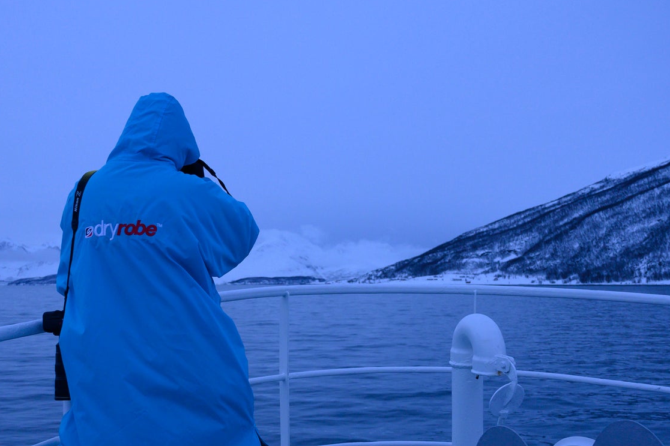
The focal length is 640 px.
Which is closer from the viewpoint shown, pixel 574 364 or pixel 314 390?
pixel 314 390

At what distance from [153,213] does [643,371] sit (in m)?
17.3

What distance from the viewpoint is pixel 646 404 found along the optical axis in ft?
42.1

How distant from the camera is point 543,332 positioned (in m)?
24.1

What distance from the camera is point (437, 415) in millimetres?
9292

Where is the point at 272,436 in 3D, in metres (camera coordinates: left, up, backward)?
(0.73, -2.50, -7.25)

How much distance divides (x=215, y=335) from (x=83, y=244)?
15.1 inches

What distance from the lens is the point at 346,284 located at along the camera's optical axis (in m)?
3.16

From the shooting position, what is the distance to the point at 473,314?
7.40ft

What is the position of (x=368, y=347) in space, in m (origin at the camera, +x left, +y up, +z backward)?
(-0.80, -3.07, -15.51)

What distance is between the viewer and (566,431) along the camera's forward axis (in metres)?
9.74

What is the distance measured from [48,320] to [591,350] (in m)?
20.1

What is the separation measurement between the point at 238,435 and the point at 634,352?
20628 mm

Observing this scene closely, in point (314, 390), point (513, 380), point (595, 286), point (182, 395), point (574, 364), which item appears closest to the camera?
point (182, 395)

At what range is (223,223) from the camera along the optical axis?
1.59 m

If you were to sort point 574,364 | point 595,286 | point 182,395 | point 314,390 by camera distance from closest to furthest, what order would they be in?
1. point 182,395
2. point 314,390
3. point 574,364
4. point 595,286

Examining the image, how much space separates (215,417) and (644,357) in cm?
1981

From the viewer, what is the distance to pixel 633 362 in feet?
57.7

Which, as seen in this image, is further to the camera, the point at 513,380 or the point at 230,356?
the point at 513,380

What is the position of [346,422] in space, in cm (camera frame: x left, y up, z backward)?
(-14, -266, -831)

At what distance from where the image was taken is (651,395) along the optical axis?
14.2 meters

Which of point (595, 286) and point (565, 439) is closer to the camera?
point (565, 439)

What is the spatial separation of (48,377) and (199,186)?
11.3 metres
